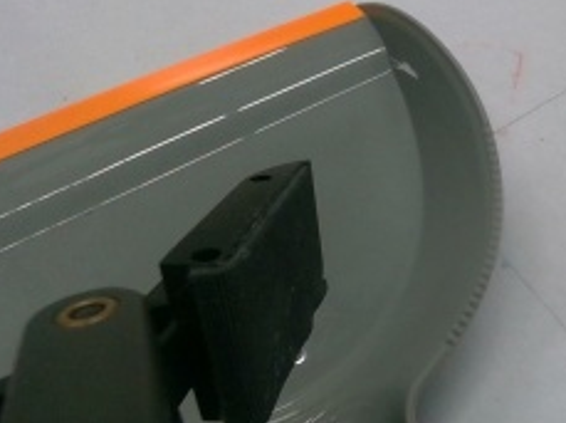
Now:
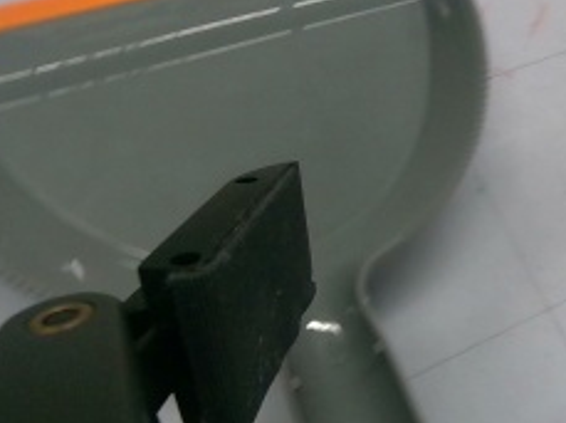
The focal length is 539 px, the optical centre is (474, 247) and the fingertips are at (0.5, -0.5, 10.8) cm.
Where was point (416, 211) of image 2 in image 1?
[450, 312]
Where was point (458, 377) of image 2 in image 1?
out of view
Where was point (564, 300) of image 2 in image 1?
out of view
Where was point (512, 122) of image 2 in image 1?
[520, 182]
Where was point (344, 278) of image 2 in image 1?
[387, 406]
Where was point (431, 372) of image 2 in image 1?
out of view
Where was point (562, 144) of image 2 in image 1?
out of view
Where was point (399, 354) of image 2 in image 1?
out of view
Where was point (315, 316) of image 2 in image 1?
out of view
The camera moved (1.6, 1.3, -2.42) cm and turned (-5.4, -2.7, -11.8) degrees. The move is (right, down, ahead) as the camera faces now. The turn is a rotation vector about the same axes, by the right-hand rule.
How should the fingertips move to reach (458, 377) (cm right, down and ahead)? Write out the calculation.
Same point in image 1: out of view, so can't triangulate
Depth ≈ 17.3 cm
Right of the camera = (x - centre x) · depth / focal length = (458 - 474) · 17.3 / 539 = -0.5 cm
Down from the camera = (y - centre y) · depth / focal length = (377 - 247) · 17.3 / 539 = 4.2 cm
Offset = (right, down, depth) - fingertips = (-0.5, 4.2, 17.3) - (0.5, -0.5, 10.8) = (-1.0, 4.7, 6.5) cm
If I closed now, would that point be between the fingertips? no
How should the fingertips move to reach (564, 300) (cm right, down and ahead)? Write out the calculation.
Same point in image 1: out of view, so can't triangulate
Depth ≈ 18.7 cm
Right of the camera = (x - centre x) · depth / focal length = (564 - 474) · 18.7 / 539 = 3.1 cm
Down from the camera = (y - centre y) · depth / focal length = (300 - 247) · 18.7 / 539 = 1.8 cm
Offset = (right, down, depth) - fingertips = (3.1, 1.8, 18.7) - (0.5, -0.5, 10.8) = (2.6, 2.3, 7.9) cm
If I closed now, would that point be between the fingertips? no
